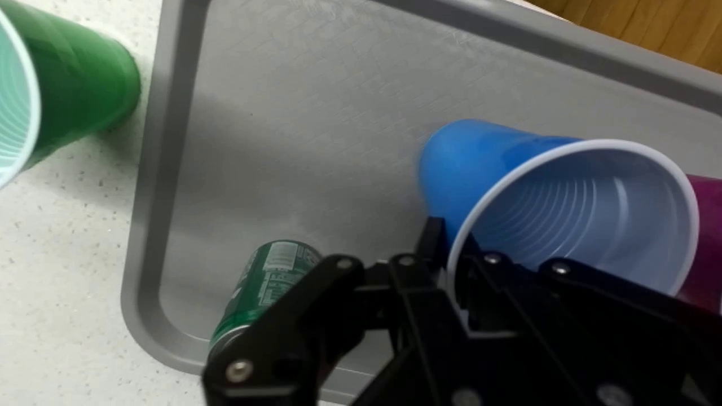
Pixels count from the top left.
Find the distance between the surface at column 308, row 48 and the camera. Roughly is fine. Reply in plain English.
Relative to the camera, the surface at column 308, row 48 sits at a depth of 257 mm.

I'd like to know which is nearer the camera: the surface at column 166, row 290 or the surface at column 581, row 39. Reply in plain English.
The surface at column 166, row 290 and the surface at column 581, row 39 differ in depth, and the closer of them is the surface at column 581, row 39.

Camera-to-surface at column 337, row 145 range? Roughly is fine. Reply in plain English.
From the lens, the surface at column 337, row 145 is about 276 mm away.

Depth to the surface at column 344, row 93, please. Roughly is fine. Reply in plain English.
From the viewpoint of this photo, the surface at column 344, row 93 is 266 mm away.

